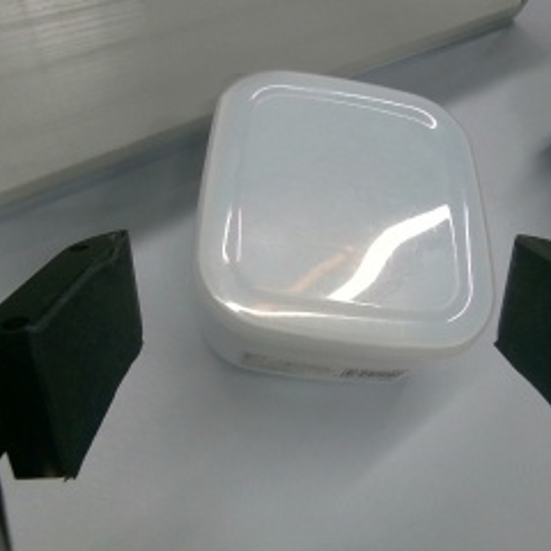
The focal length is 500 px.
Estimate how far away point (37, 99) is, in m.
0.248
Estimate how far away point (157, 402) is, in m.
0.206
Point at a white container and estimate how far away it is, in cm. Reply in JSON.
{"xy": [343, 226], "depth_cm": 18.7}
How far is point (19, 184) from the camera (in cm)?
22.5
